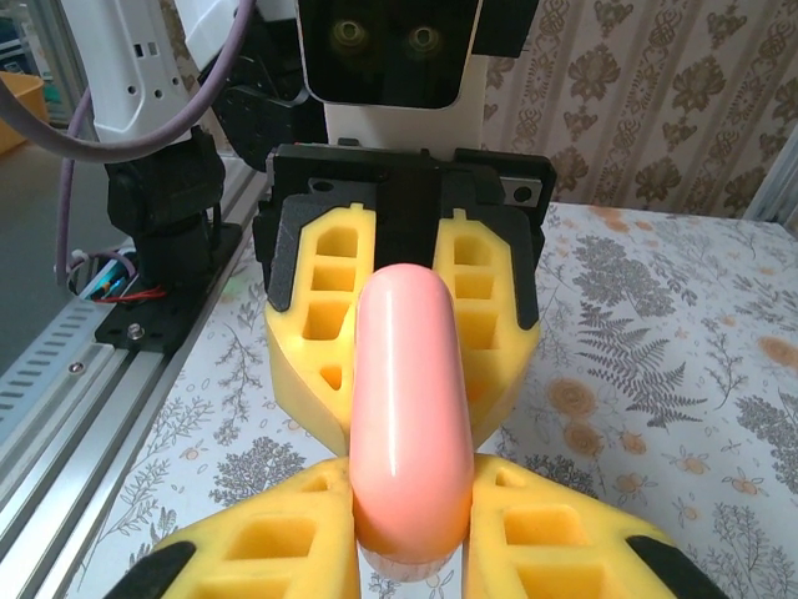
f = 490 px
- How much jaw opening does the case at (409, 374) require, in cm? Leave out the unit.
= 2.0
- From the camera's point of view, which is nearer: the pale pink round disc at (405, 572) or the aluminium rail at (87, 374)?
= pale pink round disc
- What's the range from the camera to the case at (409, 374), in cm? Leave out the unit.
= 8.3
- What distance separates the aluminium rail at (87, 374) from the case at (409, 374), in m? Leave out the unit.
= 0.391
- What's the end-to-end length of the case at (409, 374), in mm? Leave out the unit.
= 53
